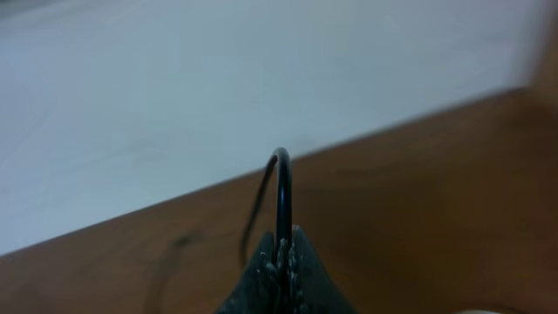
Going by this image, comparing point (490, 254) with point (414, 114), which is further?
point (414, 114)

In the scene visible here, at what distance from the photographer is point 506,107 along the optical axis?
532 mm

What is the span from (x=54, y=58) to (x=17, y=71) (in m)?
0.05

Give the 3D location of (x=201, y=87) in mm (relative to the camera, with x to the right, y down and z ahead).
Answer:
(-115, -105, 436)

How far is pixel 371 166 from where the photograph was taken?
51.1 centimetres

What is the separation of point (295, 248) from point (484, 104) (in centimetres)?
63.7

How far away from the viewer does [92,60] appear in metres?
0.39

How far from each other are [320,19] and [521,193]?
38.9 centimetres

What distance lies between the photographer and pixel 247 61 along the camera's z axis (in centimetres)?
42.4

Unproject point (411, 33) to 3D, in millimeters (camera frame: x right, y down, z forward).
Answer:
(215, -194, 446)

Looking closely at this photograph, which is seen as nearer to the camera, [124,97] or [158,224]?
[124,97]

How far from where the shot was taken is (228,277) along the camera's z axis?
0.43 m

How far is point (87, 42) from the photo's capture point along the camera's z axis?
37.0 cm

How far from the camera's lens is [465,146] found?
494 mm

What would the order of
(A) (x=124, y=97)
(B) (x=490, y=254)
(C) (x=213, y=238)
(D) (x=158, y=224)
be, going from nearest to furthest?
(B) (x=490, y=254)
(A) (x=124, y=97)
(C) (x=213, y=238)
(D) (x=158, y=224)

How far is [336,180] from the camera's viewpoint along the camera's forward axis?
50.7cm

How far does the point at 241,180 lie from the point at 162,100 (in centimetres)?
21.3
